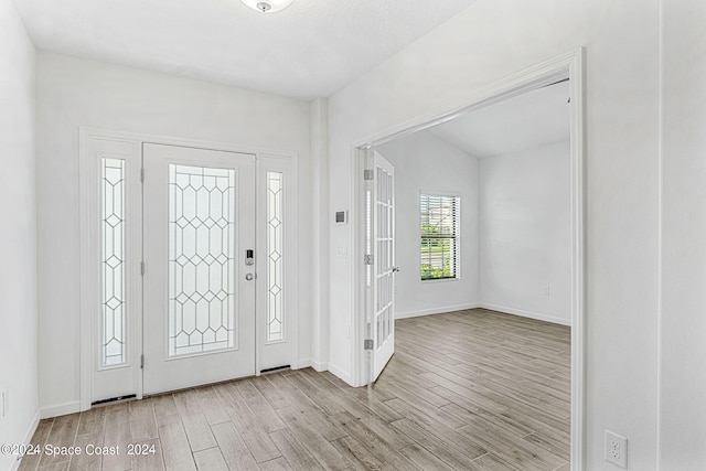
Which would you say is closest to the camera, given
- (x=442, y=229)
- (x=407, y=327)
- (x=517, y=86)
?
(x=517, y=86)

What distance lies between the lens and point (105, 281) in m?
3.05

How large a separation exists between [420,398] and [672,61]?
267cm

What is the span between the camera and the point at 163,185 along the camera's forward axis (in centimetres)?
325

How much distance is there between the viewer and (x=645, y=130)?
60.8 inches

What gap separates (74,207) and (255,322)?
170 centimetres

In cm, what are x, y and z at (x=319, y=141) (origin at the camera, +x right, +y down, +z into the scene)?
(-33, -91, 381)

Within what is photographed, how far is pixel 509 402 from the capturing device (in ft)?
10.1

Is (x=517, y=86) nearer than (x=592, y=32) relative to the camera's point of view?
No

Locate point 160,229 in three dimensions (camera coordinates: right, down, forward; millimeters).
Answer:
(-1583, -45, 3234)

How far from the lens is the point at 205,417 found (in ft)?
9.23

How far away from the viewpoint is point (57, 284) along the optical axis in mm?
2854

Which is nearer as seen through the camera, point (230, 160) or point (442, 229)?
point (230, 160)

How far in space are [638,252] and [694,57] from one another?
73 centimetres

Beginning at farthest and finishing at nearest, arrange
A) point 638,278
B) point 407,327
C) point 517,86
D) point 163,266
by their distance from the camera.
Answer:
point 407,327 > point 163,266 > point 517,86 > point 638,278

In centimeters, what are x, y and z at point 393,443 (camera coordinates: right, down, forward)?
(25, 130, 246)

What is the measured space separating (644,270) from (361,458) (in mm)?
1764

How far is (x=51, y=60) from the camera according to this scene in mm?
2867

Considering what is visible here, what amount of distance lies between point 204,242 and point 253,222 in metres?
0.46

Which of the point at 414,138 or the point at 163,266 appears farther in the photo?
the point at 414,138

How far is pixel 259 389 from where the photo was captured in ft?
10.9

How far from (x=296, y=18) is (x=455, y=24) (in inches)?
38.8

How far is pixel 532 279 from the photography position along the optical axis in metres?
6.14
